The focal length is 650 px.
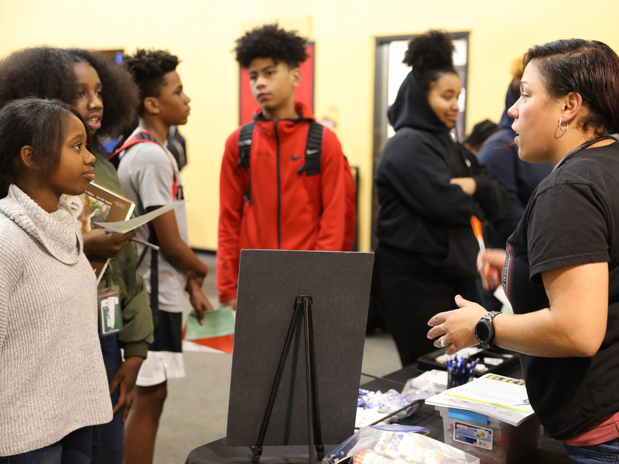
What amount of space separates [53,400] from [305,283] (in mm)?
589

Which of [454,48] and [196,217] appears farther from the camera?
[196,217]

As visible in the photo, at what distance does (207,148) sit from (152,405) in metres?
5.84

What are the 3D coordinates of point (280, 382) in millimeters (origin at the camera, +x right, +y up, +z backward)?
(-60, -307, -1322)

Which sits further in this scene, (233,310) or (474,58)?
(474,58)

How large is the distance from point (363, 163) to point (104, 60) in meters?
4.83

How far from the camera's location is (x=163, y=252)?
2.25 meters

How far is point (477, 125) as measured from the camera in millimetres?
4693

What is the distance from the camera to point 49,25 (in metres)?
8.50

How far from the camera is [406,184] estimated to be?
246cm

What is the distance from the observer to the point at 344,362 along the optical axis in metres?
1.36

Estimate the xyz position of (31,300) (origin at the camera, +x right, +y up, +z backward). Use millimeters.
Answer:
(-561, -138, -1315)

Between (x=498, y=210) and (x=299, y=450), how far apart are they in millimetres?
1536

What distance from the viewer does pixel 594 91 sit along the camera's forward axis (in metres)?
1.14

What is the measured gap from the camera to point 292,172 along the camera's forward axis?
2.61m

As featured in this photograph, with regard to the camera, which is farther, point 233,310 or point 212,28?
point 212,28

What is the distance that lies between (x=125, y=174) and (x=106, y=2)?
6810 millimetres

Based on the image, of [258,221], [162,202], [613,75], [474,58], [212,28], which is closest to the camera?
[613,75]

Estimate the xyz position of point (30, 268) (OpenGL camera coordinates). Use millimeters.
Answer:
(-566, -75, -1319)

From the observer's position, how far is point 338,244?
8.53 ft

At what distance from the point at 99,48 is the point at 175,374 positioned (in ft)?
22.5

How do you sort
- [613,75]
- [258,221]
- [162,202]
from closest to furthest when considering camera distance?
[613,75] < [162,202] < [258,221]

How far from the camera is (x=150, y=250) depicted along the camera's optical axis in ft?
7.36
